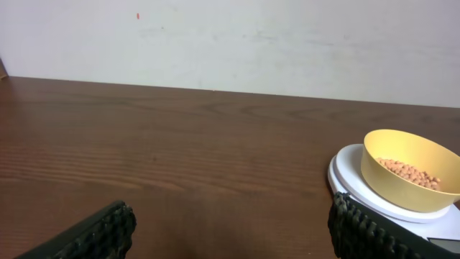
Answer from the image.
Estimate the left/right move needed to align the gripper with the scale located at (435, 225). Answer in centimeters.
right by 23.7 cm
Estimate the left/right move needed to align the gripper with the pale-yellow bowl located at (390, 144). Answer in centimeters.
right by 22.8 cm
What's the approach-axis offset to the pale-yellow bowl from the fingertips in centimeters?
21.9 cm
Along the approach direction, how far is the scale past the fingertips in centimeters?
12.2 cm
For alignment with the scale, how much vertical motion in the tool frame does the gripper need in centimeters?
down by 14.5 cm
